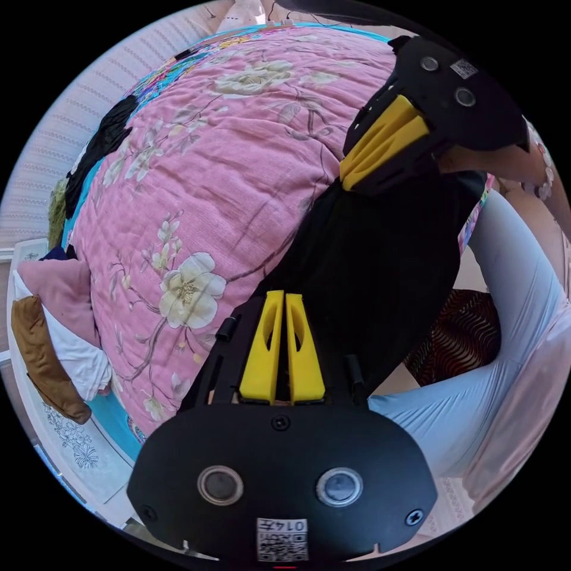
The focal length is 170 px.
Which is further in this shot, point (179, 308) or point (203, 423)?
point (179, 308)

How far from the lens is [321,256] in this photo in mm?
162

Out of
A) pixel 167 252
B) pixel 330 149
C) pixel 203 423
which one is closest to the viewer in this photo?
pixel 203 423

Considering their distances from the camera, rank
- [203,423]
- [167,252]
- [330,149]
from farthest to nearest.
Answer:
[167,252]
[330,149]
[203,423]

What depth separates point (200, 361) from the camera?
7.64 inches

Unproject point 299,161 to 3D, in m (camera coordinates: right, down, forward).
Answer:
(0.014, -0.151, 0.160)

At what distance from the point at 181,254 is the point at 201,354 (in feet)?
0.42

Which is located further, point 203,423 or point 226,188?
point 226,188

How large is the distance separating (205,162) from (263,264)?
7.21 inches

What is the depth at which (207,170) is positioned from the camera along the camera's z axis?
18.0cm

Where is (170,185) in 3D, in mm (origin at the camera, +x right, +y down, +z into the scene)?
(-180, -163, 188)

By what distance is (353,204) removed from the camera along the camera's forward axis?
6.06 inches

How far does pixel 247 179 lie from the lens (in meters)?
0.17

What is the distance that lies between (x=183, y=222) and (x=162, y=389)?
0.26 metres

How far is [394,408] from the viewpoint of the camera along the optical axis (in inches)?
8.74

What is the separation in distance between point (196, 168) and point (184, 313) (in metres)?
0.21

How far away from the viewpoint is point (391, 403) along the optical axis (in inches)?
9.38

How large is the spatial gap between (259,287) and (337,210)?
0.12 metres

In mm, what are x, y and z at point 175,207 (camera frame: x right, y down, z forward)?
(-155, -116, 184)

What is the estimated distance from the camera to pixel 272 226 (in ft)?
0.55

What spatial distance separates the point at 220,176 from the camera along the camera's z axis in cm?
17.6

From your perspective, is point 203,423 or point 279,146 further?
point 279,146

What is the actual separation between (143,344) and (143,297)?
0.08 m
